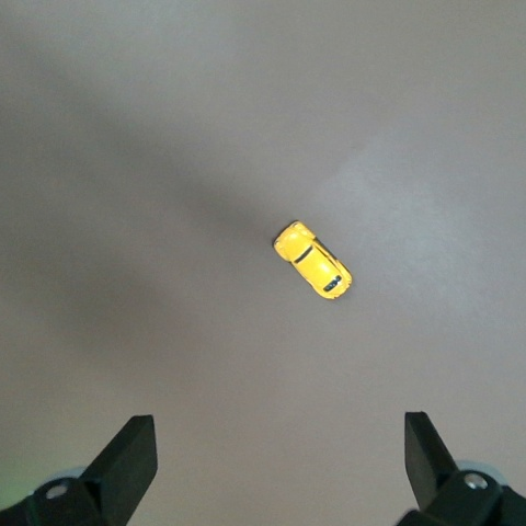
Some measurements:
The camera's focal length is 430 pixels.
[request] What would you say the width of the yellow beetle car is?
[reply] 4.3 cm
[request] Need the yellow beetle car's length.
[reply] 10.5 cm
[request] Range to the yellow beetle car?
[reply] 50.3 cm
